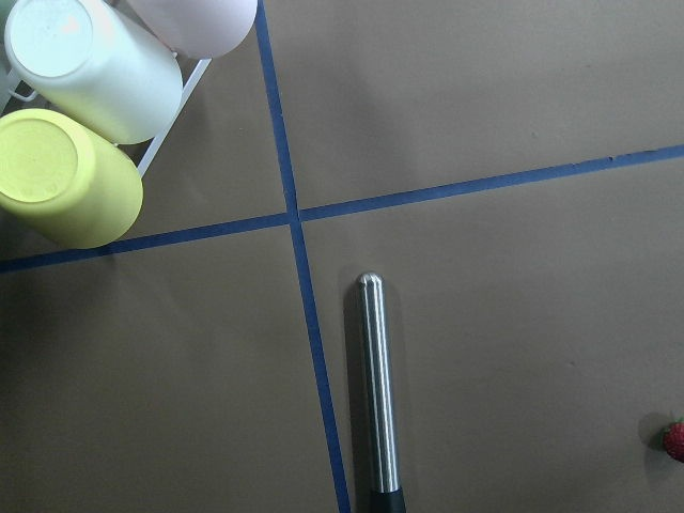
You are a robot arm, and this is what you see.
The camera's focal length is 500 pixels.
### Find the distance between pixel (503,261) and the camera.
40.8 cm

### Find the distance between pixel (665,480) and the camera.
41.2 cm

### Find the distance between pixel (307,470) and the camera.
41.3 cm

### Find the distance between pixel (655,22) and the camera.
40.4 cm

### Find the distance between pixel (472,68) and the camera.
40.5 cm

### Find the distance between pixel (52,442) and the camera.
41.1 cm

